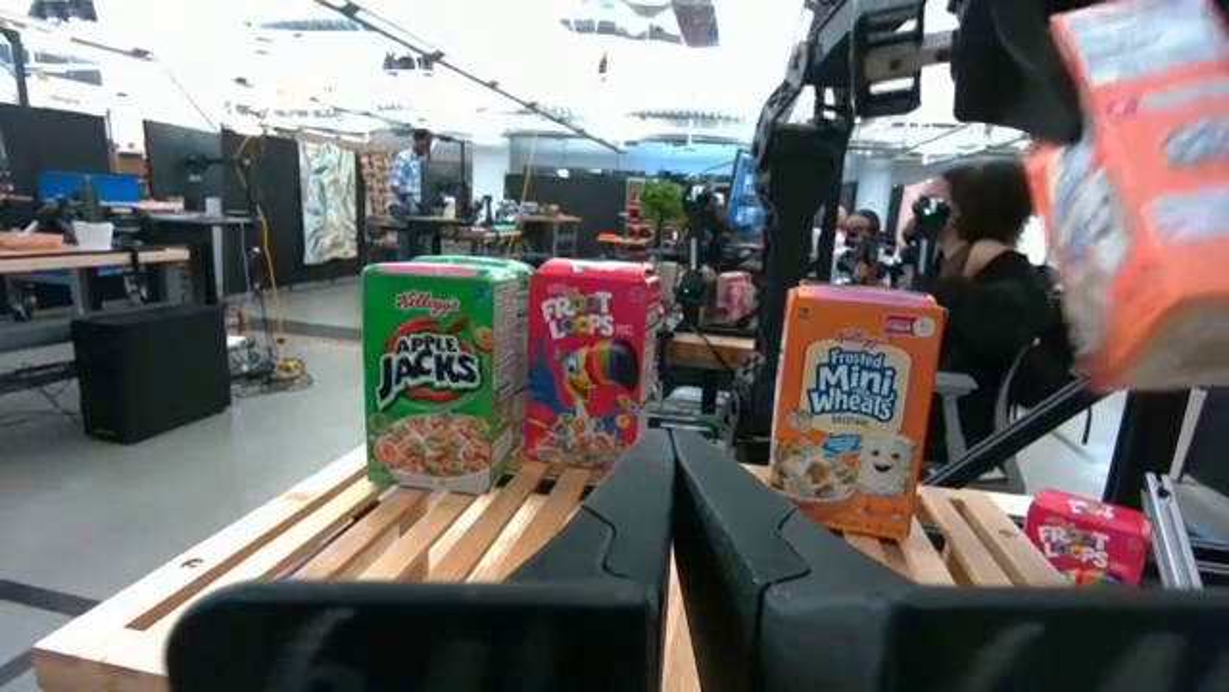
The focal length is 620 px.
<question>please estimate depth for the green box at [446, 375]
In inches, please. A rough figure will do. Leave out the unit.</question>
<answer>13</answer>
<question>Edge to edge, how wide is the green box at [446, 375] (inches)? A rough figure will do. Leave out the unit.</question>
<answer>3</answer>
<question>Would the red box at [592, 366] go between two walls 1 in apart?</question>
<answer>no</answer>
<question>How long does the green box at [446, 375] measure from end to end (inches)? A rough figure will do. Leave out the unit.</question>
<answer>5</answer>
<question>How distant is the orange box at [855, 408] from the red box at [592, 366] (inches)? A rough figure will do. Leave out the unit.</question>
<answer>6</answer>
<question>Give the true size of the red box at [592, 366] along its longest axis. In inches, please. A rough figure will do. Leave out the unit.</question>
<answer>5</answer>
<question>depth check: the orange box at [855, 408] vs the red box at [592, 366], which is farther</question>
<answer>red box</answer>
